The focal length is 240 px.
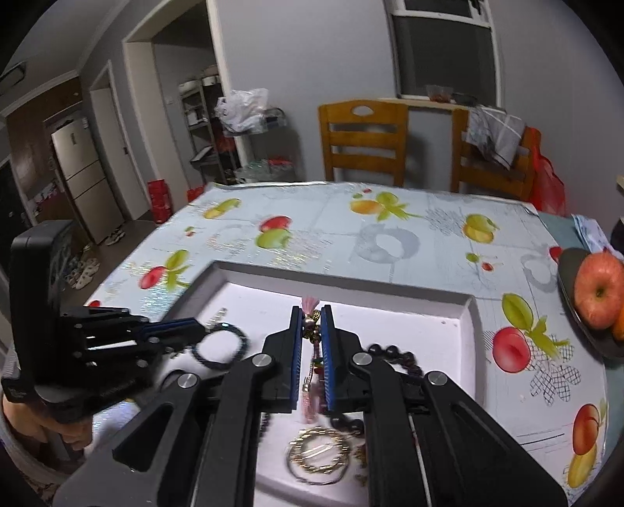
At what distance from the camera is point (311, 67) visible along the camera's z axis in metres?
0.911

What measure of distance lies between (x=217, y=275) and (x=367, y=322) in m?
0.189

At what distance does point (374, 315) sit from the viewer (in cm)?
22.8

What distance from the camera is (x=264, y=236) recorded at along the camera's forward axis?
37.5 centimetres

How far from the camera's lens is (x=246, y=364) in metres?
0.078

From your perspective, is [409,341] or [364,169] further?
[364,169]

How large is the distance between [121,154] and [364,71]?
3.141 m

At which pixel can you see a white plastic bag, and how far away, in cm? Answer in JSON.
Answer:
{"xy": [243, 107], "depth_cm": 93.8}

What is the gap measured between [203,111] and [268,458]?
2.617 m

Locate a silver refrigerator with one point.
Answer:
(84, 175)

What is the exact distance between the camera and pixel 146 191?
7.110 feet

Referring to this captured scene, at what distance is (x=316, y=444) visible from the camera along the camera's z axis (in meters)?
0.141

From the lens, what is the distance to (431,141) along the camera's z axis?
943mm

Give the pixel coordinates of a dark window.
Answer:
(444, 50)

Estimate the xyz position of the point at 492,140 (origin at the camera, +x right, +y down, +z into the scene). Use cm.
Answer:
(72.5, -45.5, 65.7)

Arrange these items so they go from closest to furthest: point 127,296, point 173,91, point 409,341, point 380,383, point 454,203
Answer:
point 380,383 < point 409,341 < point 127,296 < point 454,203 < point 173,91

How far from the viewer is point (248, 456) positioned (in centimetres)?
4.3

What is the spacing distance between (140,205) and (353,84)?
3193 mm

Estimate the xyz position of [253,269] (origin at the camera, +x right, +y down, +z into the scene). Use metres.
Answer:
(-0.063, 0.015, 0.266)

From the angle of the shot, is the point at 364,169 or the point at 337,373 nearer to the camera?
the point at 337,373
